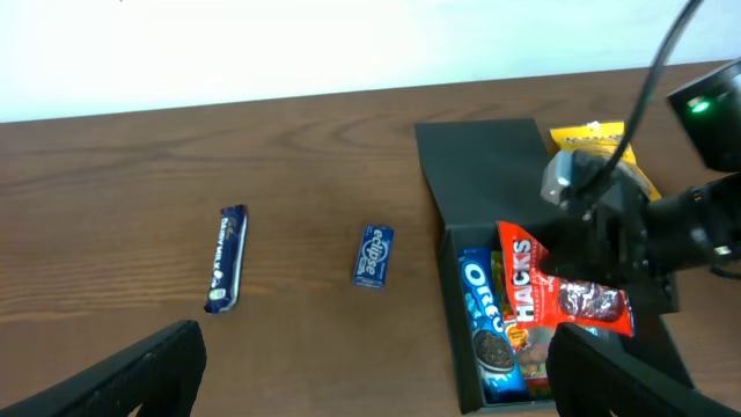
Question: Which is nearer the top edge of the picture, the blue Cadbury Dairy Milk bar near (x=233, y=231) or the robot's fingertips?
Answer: The blue Cadbury Dairy Milk bar near (x=233, y=231).

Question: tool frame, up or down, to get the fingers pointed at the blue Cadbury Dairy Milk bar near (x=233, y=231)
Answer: down

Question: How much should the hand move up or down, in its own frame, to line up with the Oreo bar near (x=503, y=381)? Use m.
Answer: 0.234 down

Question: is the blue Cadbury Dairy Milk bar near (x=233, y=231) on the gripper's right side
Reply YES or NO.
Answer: NO.

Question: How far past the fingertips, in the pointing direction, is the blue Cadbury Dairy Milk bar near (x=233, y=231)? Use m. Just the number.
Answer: 0.350

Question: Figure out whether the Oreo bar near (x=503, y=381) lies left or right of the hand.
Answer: right

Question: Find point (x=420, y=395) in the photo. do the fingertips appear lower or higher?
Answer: Higher.

